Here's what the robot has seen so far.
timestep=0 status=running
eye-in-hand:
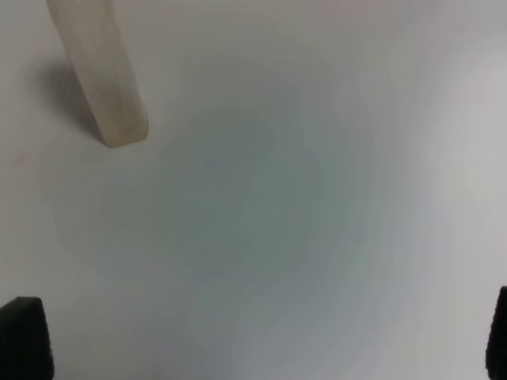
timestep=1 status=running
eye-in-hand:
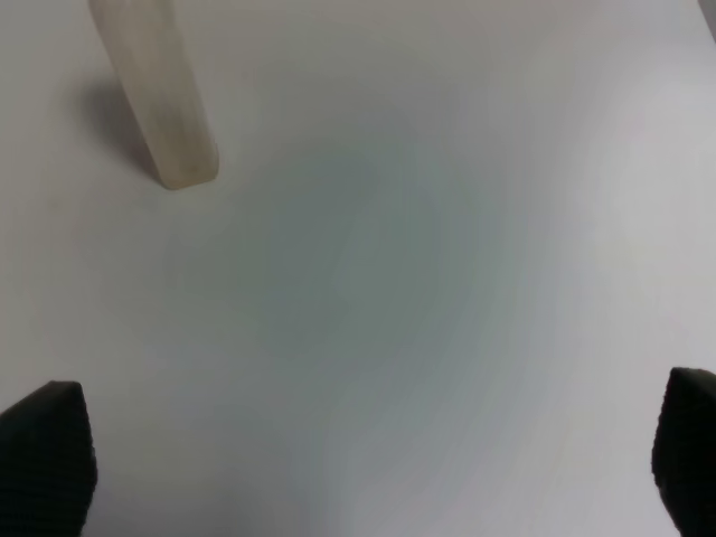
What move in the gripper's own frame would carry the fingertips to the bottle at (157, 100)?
left: 11.5 centimeters, up: 0.8 centimeters, forward: 32.5 centimeters
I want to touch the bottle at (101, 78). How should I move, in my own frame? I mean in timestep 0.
left: 11.5 centimeters, up: 0.8 centimeters, forward: 32.6 centimeters
